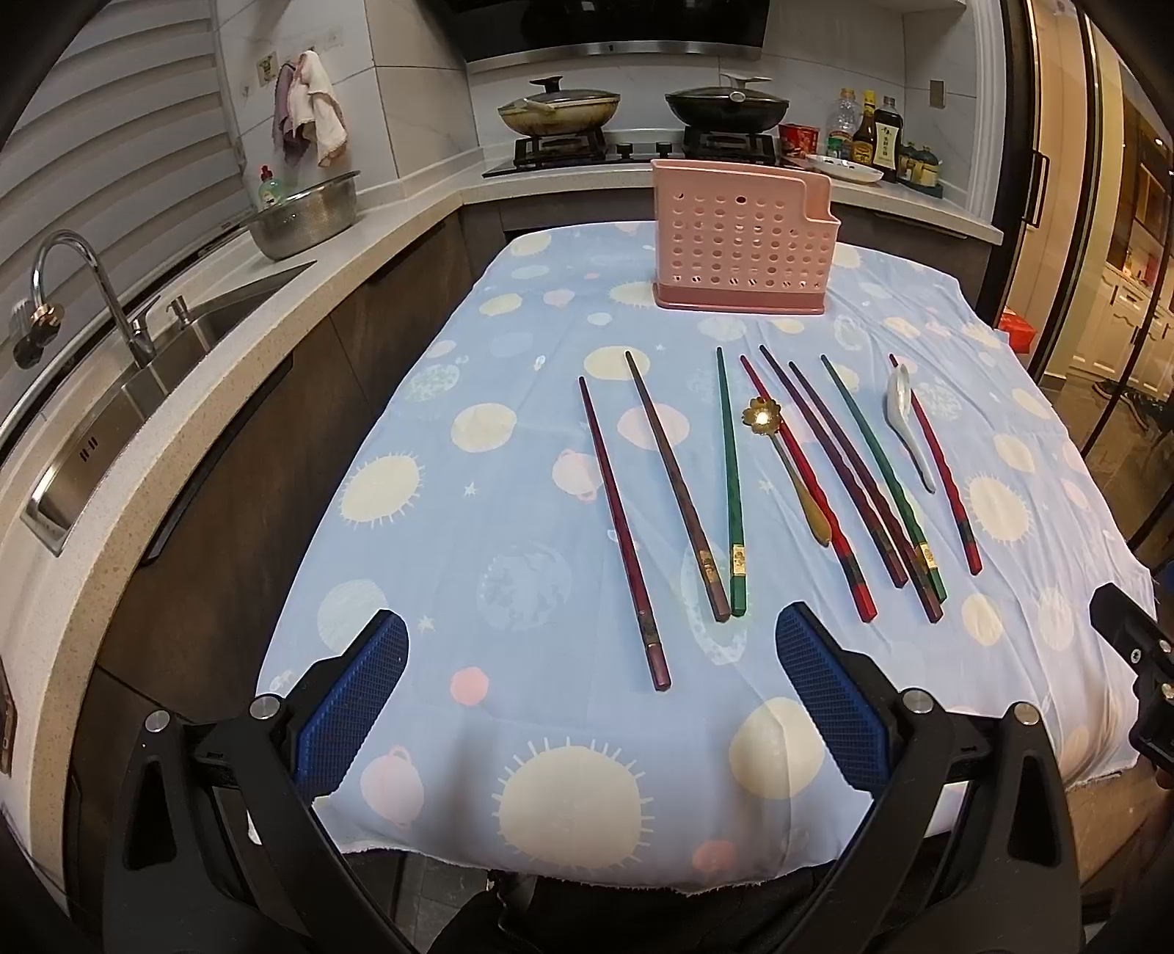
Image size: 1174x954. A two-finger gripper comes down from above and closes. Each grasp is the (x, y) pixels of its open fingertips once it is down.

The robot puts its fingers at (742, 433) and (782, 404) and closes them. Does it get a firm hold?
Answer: Yes

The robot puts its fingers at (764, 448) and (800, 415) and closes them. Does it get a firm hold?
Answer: No

